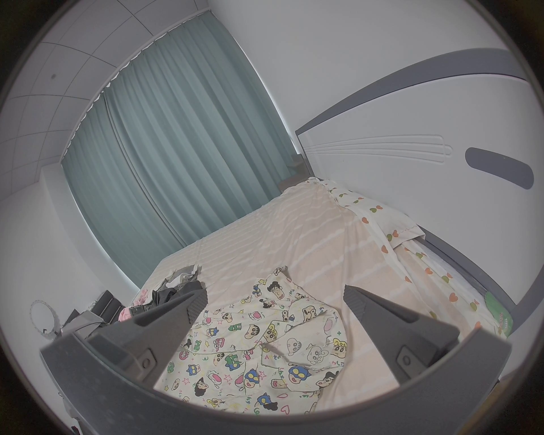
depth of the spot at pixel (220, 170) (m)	1.44
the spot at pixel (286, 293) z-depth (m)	0.40
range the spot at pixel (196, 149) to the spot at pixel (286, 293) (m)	1.55
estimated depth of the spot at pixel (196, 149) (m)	1.33
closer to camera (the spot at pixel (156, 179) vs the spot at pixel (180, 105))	spot at pixel (180, 105)
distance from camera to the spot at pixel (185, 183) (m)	1.44
